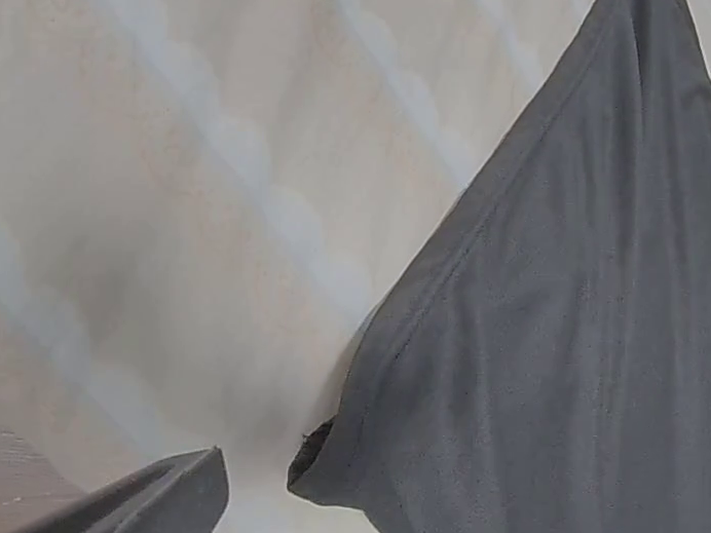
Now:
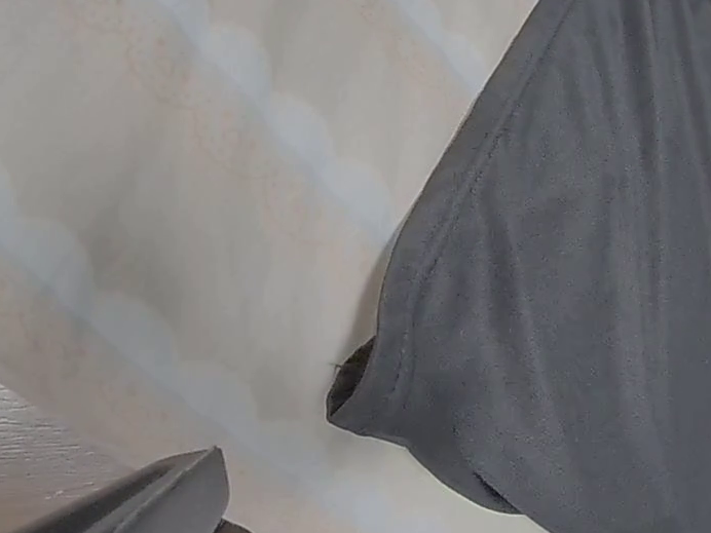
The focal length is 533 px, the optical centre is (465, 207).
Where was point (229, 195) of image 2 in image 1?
[223, 282]
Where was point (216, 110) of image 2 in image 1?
[218, 200]
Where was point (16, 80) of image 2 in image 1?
[33, 157]
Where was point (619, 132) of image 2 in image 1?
[597, 229]
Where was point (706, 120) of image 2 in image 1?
[684, 216]
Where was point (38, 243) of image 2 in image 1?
[43, 312]
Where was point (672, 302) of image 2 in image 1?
[632, 393]
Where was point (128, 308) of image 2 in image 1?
[122, 379]
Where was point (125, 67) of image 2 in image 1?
[137, 153]
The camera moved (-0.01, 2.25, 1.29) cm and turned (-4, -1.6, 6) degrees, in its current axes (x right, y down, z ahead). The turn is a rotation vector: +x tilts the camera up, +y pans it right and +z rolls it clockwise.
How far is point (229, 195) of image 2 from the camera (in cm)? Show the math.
Match in image 1: (223, 282)
Lens distortion: too large to triangulate
Estimated depth: about 14.3 cm
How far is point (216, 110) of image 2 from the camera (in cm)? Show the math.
Match in image 1: (218, 200)
Lens distortion: too large to triangulate
Estimated depth: about 14.4 cm
